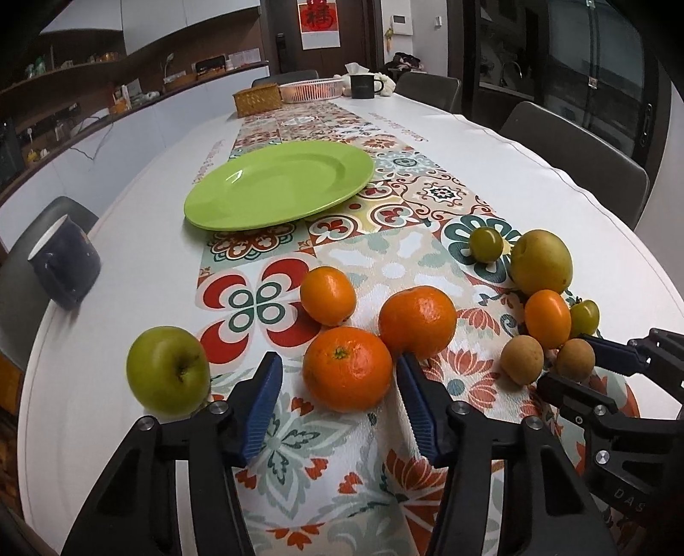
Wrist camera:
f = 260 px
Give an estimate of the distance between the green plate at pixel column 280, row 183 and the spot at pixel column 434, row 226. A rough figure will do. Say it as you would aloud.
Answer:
One hundred seventy-eight millimetres.
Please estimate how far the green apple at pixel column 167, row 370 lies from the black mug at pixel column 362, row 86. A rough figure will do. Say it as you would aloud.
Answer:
Nine hundred eighty-two millimetres.
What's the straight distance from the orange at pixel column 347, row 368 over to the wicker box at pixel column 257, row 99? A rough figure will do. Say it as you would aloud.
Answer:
Nine hundred thirty-six millimetres.
